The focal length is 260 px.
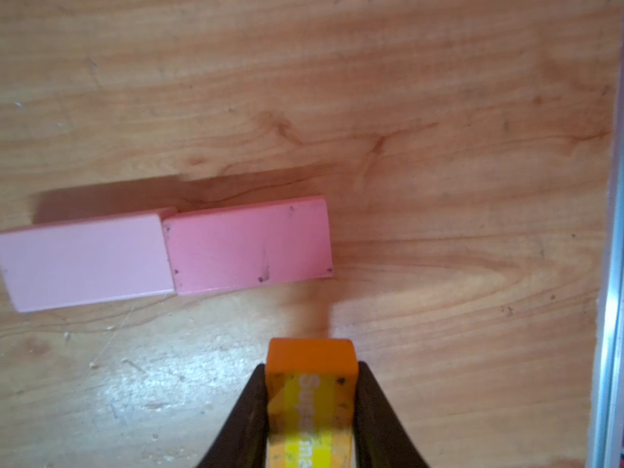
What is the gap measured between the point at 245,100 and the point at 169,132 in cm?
3.2

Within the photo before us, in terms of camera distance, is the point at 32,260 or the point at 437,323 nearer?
the point at 32,260

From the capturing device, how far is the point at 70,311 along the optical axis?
118 mm

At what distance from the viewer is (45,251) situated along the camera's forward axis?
0.096 meters

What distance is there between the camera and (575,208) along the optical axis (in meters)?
0.121

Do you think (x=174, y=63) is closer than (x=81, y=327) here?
Yes

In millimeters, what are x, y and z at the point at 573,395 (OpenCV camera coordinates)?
(139, 80, 140)

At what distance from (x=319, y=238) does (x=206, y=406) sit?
3.91 inches

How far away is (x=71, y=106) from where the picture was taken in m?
0.100

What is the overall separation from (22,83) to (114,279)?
77 mm

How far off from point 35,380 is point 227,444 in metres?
0.126

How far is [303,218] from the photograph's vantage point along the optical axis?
0.321 feet

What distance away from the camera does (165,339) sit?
0.401ft

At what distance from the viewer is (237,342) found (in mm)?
124

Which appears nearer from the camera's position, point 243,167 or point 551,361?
point 243,167

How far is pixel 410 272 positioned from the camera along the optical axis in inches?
4.80

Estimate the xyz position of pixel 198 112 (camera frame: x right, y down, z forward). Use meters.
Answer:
(-0.044, -0.044, 0.102)

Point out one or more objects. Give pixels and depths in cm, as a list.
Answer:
- light pink block (82,258): 9.7 cm
- metal rail (618,243): 12.2 cm
- orange block (311,357): 8.0 cm
- darker pink block (249,247): 9.9 cm
- table (392,121): 10.9 cm
